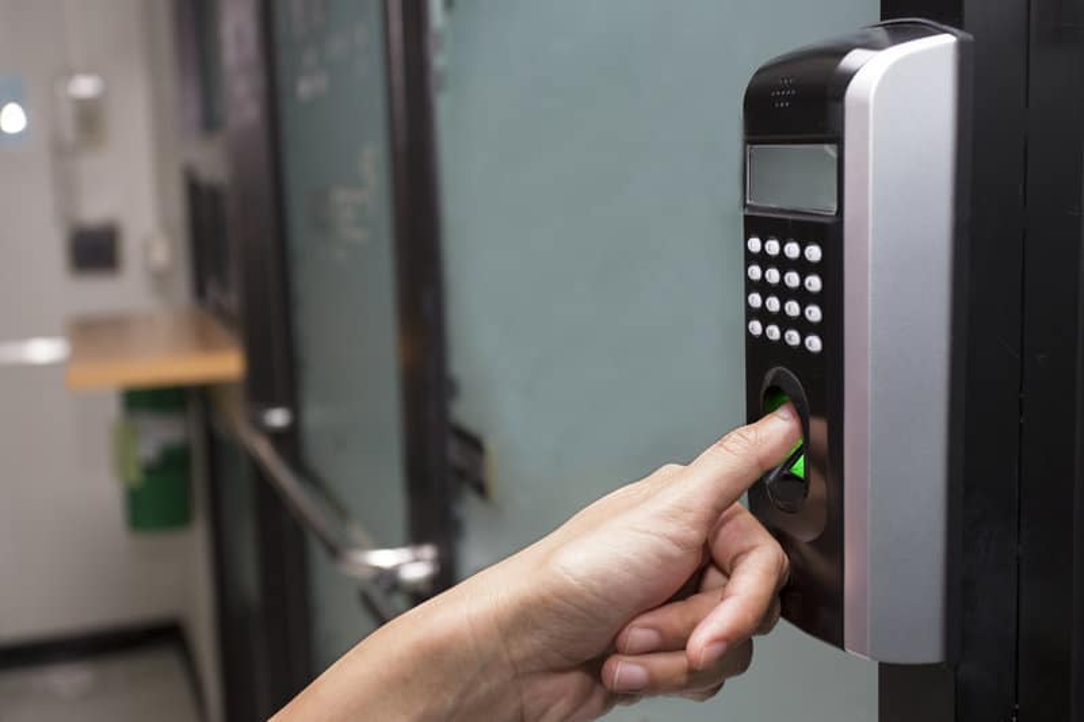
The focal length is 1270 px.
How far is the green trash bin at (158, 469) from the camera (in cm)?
304.7
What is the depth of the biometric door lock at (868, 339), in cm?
46.5
